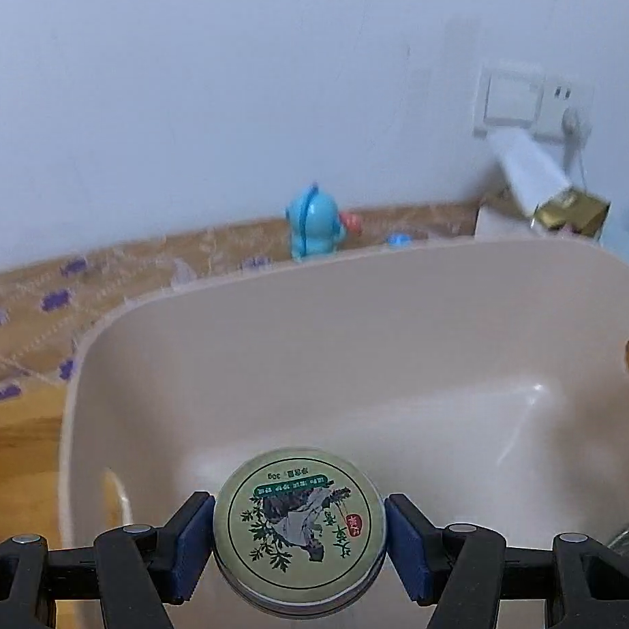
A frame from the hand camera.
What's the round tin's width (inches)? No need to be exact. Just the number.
2
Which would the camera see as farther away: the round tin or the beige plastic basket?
beige plastic basket
